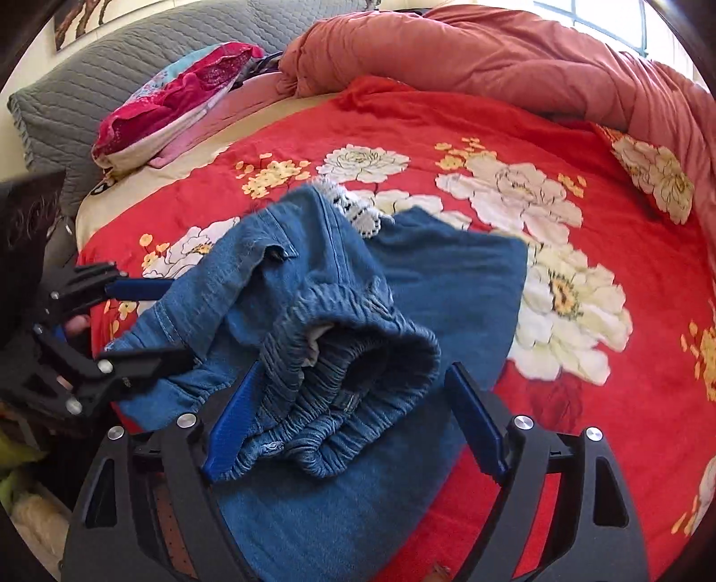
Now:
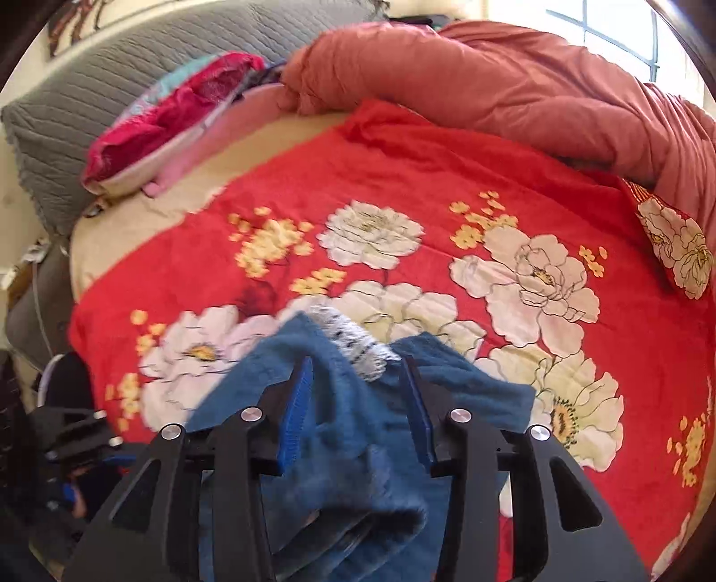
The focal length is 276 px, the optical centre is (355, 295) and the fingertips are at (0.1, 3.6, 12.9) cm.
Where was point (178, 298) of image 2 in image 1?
[185, 221]
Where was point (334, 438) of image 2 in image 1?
[329, 279]
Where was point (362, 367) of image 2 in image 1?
[360, 225]
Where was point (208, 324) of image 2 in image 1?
[213, 231]
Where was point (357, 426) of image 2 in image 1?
[354, 271]
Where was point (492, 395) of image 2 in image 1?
[486, 246]
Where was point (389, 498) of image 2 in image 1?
[395, 319]
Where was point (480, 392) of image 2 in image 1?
[473, 245]
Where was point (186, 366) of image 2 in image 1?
[188, 260]
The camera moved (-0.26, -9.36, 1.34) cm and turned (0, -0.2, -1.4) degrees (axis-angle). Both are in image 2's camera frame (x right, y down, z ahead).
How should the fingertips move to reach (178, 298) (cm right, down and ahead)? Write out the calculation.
Match in image 1: (185, 221)
Lens distortion: too large to triangulate
Depth ≈ 25.3 cm
Right of the camera ≈ -19.1 cm
Down from the camera ≈ 0.4 cm
Offset = (right, down, depth) - fingertips = (-19.1, 0.4, 25.3) - (0.1, 3.6, 12.9) = (-19.2, -3.2, 12.4) cm
Between the fingers? no
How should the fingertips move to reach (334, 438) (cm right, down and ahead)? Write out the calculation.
Match in image 1: (329, 279)
Lens distortion: too large to triangulate
Depth ≈ 12.9 cm
Right of the camera ≈ -1.1 cm
Down from the camera ≈ 7.5 cm
Offset = (right, down, depth) - fingertips = (-1.1, 7.5, 12.9) - (0.1, 3.6, 12.9) = (-1.2, 3.9, 0.0) cm
Between the fingers? no
